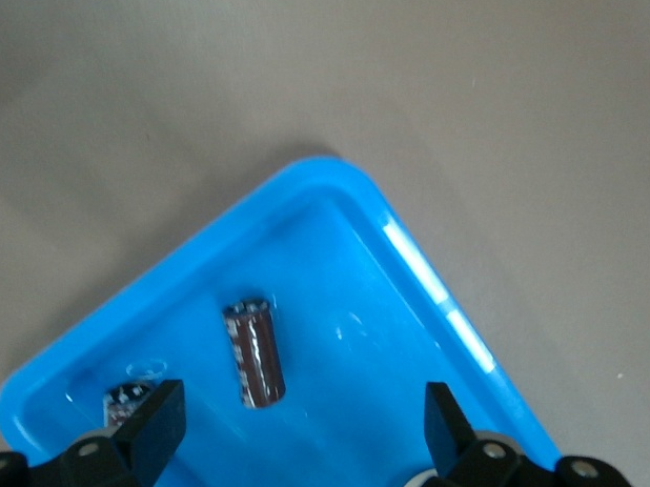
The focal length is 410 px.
please estimate depth for the surface at [528, 124]
Measure in centimeters. Answer in JSON. -> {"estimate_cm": 24.9}
Distance of the surface at [377, 22] relative to the surface at [528, 124], in centimeters? Answer in JSON. -> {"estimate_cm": 11.0}
Give me the range from the camera to the surface at [535, 196]. Measure in centimeters. Answer in JSON. -> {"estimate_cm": 25.8}
Please report the distance between the lens and the surface at [377, 22]. Measure in centimeters. Answer in JSON. -> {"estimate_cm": 23.2}
What's the camera depth reading for the surface at [646, 208], in centimeters? Answer in JSON. -> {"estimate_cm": 26.4}
What's the spatial distance between the surface at [303, 194] and the surface at [646, 208], in centimeters? Answer in JSON. -> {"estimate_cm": 22.7}
From this vantage point, how far off is the surface at [273, 475], in centimeters? Answer in JSON. -> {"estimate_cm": 28.7}
What distance is the surface at [83, 162] from the camera at, in centimeters? Answer in JSON. -> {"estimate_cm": 23.8}
